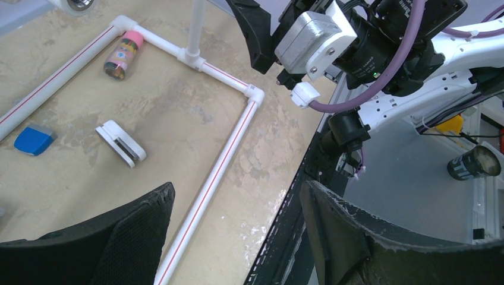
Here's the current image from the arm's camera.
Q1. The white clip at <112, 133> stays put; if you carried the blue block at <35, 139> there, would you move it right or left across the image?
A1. Right

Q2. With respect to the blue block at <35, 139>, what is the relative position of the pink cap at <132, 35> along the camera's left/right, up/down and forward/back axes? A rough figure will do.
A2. Right: 11 cm, up: 25 cm and forward: 14 cm

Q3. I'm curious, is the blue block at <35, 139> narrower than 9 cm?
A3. Yes

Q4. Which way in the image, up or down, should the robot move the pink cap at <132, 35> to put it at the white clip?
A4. Down

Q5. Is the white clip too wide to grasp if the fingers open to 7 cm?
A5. No

